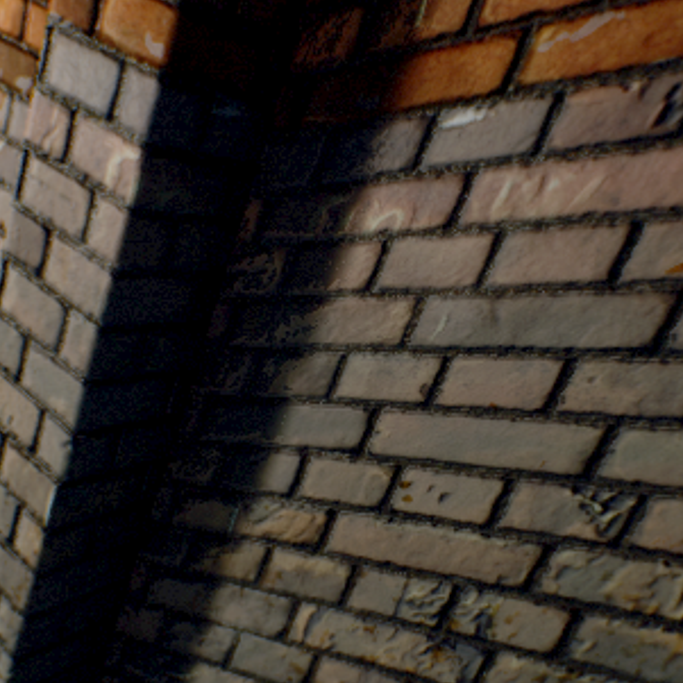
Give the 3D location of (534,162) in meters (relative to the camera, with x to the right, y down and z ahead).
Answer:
(0.25, -0.23, 0.92)

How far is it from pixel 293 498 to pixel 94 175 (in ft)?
1.89

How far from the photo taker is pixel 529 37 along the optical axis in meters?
0.91

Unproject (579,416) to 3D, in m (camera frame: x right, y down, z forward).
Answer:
(0.31, 0.10, 0.91)

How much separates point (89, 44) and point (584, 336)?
790 millimetres

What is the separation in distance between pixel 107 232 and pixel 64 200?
108 mm

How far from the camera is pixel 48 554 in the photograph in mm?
1231

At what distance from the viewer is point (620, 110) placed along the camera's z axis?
0.85 metres

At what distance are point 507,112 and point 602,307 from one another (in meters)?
0.28

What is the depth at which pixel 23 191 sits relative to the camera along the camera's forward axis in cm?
118

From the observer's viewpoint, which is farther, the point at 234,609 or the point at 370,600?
the point at 234,609

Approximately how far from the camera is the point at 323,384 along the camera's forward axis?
1.14m

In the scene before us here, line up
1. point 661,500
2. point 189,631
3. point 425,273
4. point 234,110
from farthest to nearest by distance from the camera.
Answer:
point 189,631
point 234,110
point 425,273
point 661,500

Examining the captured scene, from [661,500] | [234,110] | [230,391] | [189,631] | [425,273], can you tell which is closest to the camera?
[661,500]

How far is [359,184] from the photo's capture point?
1.07 meters

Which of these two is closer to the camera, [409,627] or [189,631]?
[409,627]

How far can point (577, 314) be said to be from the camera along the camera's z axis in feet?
2.94

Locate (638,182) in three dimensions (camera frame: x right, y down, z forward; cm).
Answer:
(36, -19, 84)

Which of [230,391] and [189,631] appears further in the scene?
[189,631]

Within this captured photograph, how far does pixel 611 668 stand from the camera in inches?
35.4

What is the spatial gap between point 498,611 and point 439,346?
1.25ft

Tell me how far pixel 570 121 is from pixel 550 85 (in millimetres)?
54

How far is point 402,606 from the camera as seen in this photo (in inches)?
42.5
